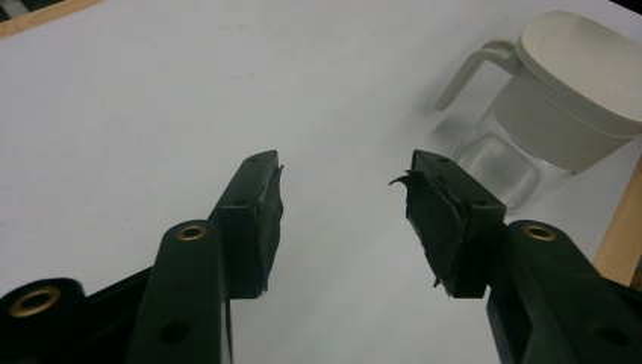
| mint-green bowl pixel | Not in view |
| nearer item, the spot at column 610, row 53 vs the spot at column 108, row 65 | The spot at column 610, row 53 |
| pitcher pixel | column 559, row 97 |
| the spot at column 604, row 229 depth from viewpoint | 27.1 cm |
